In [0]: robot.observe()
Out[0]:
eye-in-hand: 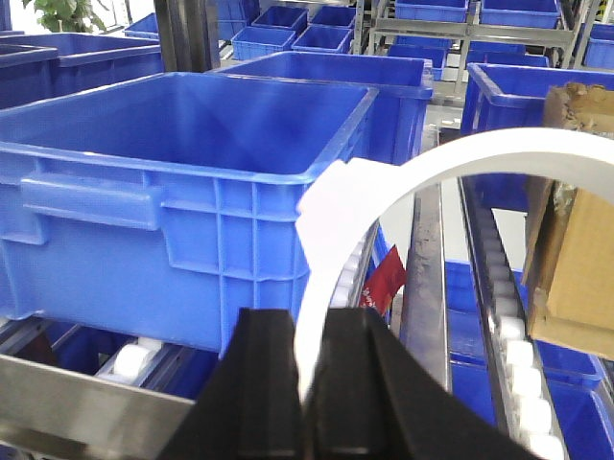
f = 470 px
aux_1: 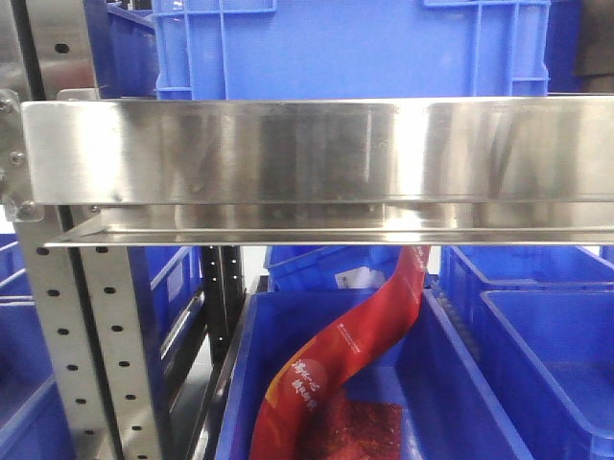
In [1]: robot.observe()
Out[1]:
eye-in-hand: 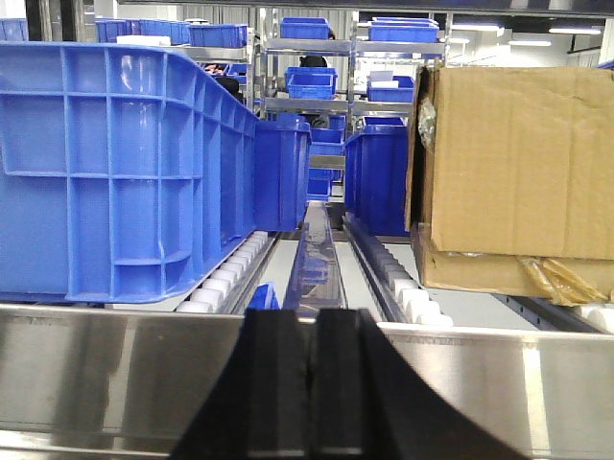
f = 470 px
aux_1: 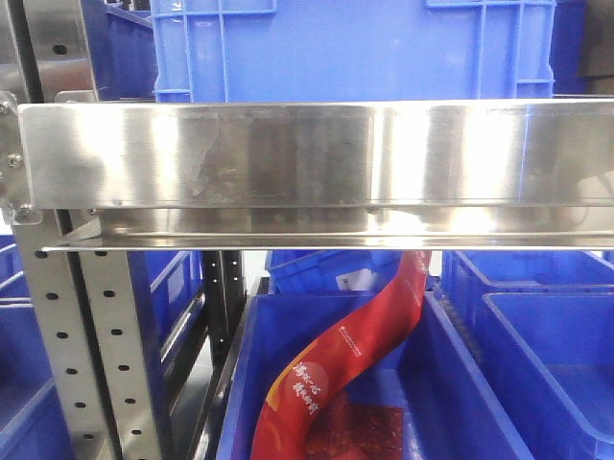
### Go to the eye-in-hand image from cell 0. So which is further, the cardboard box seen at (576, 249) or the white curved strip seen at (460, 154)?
The cardboard box is the farther one.

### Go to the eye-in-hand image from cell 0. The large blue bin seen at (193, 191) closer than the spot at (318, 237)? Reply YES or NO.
NO

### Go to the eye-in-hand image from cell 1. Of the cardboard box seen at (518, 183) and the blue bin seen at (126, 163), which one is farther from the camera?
The cardboard box is deeper.

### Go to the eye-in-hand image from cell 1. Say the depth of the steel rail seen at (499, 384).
24.4 centimetres from the camera.

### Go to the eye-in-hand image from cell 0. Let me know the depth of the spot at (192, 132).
The spot at (192, 132) sits about 75.6 centimetres away.

